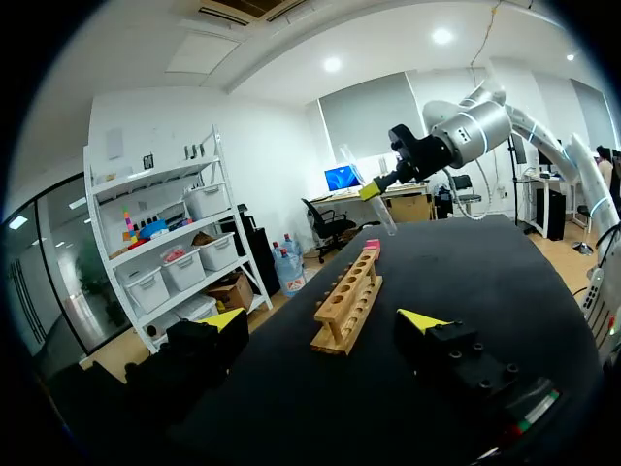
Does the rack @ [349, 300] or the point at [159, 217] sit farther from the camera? point at [159, 217]
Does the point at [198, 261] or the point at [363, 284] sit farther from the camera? point at [198, 261]
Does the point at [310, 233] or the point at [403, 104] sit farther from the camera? point at [310, 233]
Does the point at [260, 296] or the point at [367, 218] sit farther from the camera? point at [367, 218]
